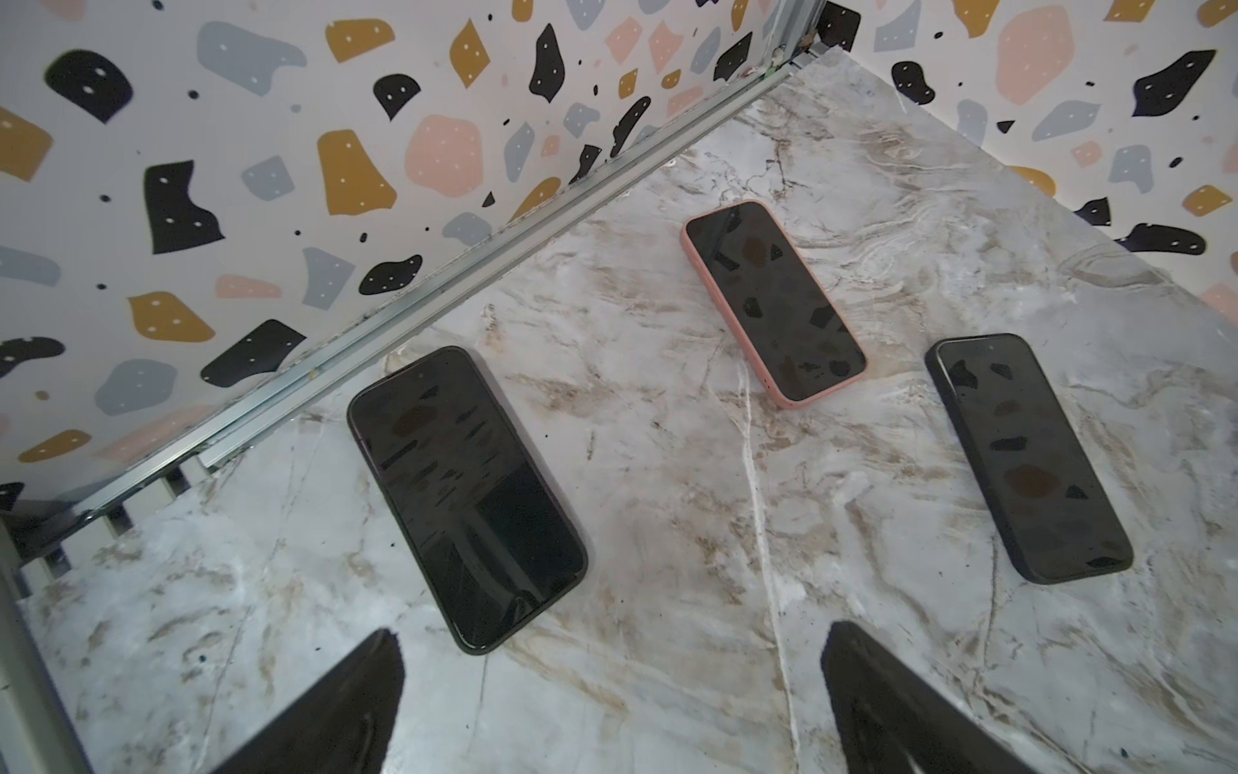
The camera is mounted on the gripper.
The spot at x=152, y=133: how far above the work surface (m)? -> 0.101
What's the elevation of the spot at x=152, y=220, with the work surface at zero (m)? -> 0.072
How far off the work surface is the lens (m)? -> 0.247
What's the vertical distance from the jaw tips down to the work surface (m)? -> 0.141
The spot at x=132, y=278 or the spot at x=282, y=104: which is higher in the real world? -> spot at x=282, y=104
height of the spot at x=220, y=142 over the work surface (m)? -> 0.088
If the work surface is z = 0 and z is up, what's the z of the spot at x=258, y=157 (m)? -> 0.077
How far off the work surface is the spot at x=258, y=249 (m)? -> 0.037
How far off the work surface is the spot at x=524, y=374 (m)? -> 0.000
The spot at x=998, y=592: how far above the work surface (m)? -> 0.000
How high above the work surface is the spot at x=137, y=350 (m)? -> 0.019
